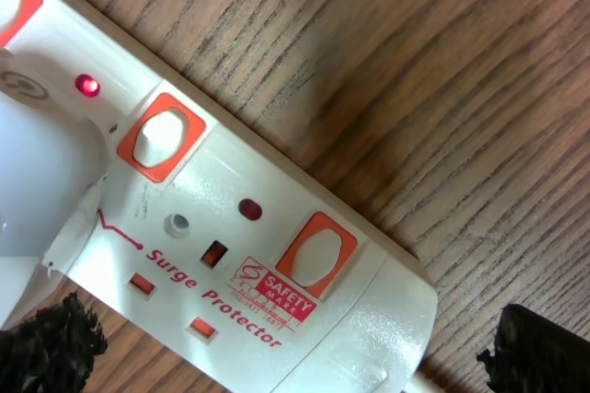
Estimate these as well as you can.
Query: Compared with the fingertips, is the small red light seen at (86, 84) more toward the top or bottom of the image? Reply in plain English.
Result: The small red light seen at (86, 84) is nearer the top of the image than the fingertips.
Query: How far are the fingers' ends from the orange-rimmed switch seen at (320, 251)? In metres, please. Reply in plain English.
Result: The gap from the gripper tips to the orange-rimmed switch seen at (320, 251) is around 0.027 m.
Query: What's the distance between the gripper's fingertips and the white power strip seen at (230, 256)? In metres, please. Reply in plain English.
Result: Measured at the fingertips, my distance to the white power strip is 0.032 m.
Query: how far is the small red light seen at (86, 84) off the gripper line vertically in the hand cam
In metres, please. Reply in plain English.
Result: According to the wrist camera, the small red light seen at (86, 84) sits relative to the claw's center line at 0.047 m up.
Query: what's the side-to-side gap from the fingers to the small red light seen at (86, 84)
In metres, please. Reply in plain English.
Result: The sideways correction needed to align the end effector with the small red light seen at (86, 84) is 0.057 m to the left.
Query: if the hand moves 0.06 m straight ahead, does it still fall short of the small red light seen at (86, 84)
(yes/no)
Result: no
